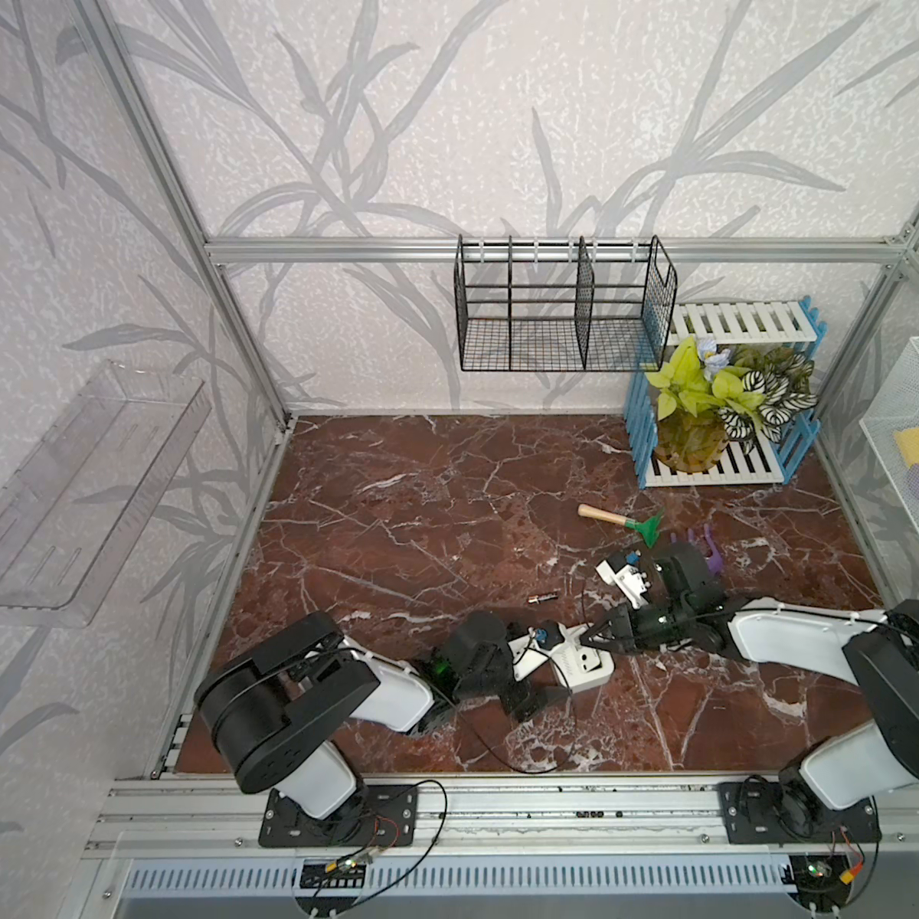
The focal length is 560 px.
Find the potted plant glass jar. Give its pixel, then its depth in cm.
(716, 399), 91.7 cm
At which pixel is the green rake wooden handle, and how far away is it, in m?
(648, 527), 1.045 m
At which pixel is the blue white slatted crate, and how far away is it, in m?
(771, 457), 1.134 m
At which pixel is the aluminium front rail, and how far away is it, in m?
(459, 815), 0.766 m
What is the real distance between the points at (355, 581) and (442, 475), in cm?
26.6
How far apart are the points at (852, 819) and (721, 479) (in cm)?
57.0
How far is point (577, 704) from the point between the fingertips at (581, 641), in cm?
9.4
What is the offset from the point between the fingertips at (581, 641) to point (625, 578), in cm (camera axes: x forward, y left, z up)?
-1.1, -6.4, 9.7
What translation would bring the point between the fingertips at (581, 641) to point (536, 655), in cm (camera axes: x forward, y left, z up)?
-10.0, 7.0, 1.3
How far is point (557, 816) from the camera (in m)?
0.761
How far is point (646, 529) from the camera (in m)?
1.042
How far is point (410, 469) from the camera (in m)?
1.140
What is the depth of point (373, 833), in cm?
73.2
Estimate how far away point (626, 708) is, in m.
0.842
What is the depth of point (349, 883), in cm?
73.2
